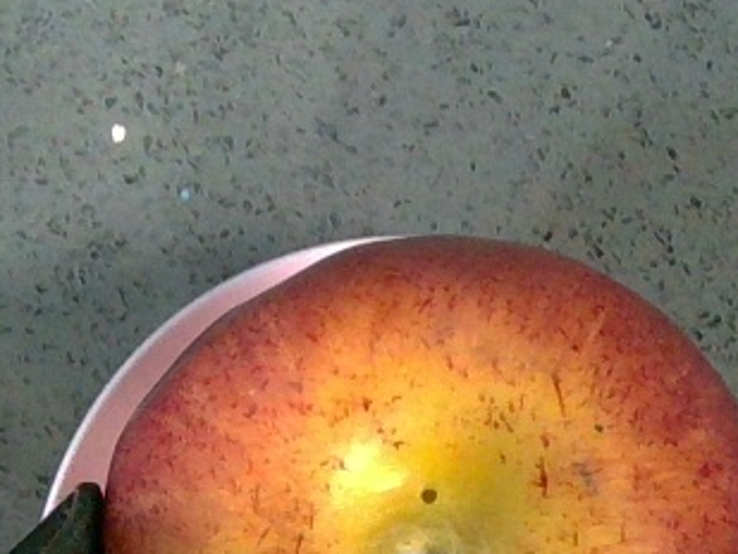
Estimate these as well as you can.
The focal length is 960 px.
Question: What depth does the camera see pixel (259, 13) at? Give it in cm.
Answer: 23.7

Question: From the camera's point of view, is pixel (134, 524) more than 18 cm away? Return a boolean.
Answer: False

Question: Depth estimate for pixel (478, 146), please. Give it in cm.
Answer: 22.8

